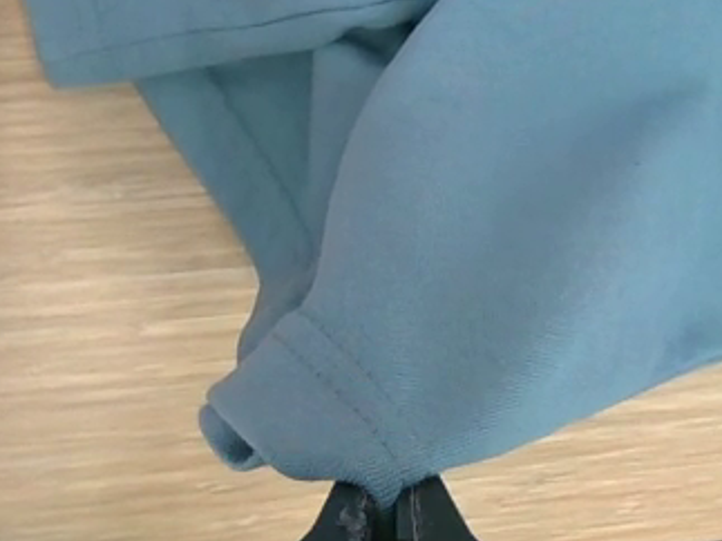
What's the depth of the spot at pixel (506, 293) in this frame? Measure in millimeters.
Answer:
208 mm.
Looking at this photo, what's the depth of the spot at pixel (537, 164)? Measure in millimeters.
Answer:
240 mm.
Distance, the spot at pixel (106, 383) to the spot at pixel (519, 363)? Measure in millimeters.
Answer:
186 mm.
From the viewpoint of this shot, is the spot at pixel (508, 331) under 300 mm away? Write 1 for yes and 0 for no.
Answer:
1
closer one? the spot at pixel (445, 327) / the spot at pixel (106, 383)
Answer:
The spot at pixel (445, 327).
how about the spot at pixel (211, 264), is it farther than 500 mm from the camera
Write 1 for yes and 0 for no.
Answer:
0
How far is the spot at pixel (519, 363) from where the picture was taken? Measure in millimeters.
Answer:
199 mm.
